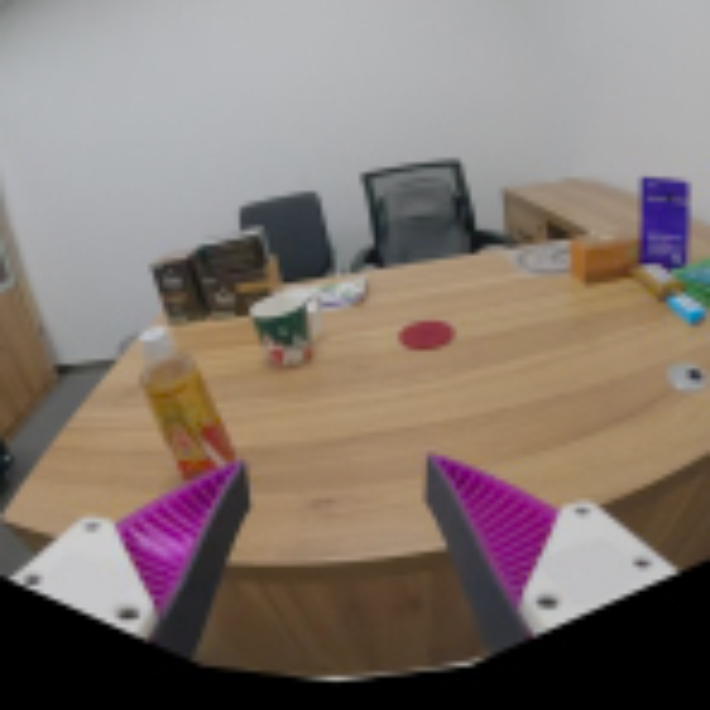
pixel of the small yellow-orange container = (654, 275)
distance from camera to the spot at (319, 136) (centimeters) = 171.1
